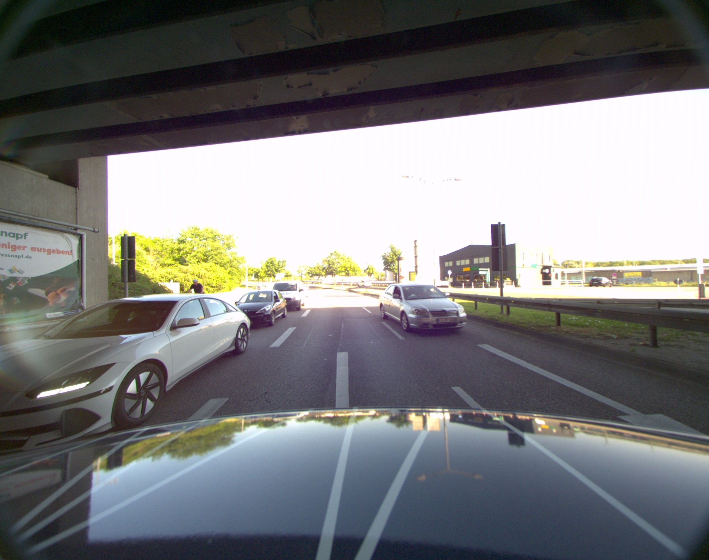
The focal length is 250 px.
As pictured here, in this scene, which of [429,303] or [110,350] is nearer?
[110,350]

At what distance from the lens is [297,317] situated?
12816 millimetres

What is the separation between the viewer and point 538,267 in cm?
4316

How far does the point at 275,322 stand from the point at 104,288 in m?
5.62

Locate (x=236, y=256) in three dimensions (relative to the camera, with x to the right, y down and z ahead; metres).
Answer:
(-27.18, -5.94, 56.69)

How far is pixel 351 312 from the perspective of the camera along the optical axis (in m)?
13.7

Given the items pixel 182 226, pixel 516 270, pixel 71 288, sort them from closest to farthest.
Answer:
pixel 71 288, pixel 516 270, pixel 182 226

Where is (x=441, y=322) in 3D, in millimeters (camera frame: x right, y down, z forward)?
(2547, 1177, 7401)

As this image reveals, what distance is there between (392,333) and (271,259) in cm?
5317

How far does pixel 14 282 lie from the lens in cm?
611

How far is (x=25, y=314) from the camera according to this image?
6.27 meters

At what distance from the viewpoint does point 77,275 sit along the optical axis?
7433mm

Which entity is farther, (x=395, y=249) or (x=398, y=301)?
(x=395, y=249)

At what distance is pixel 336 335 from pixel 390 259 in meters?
48.0

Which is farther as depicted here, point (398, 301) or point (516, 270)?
point (516, 270)

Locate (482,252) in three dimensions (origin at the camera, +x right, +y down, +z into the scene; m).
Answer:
(23.89, -5.78, 47.05)

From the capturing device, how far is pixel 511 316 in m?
9.90

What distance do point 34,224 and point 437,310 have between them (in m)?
10.6

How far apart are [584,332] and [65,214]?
587 inches

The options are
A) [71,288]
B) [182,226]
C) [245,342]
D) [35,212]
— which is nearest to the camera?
[245,342]

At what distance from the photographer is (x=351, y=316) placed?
12188 mm

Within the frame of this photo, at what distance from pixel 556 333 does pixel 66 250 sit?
13.7m

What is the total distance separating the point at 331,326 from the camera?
9.55 m
